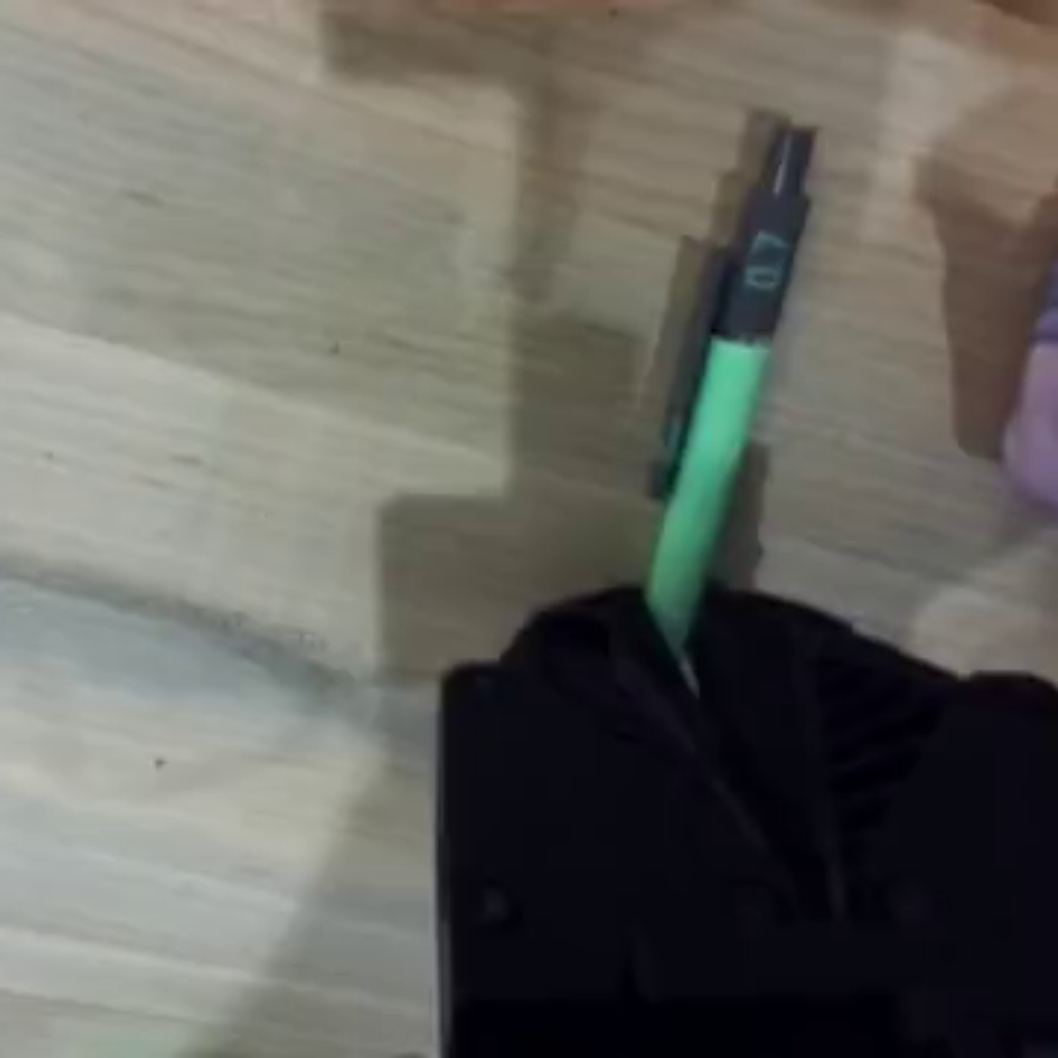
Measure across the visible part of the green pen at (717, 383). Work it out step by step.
Real size ≈ 1.5 cm
Edge pixels: (680, 374), (760, 395)
Size in pixels = √((760 - 680)² + (395 - 374)²) = 83 px
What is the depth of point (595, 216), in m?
0.176
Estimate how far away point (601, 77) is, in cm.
16.7
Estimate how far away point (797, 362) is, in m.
0.190
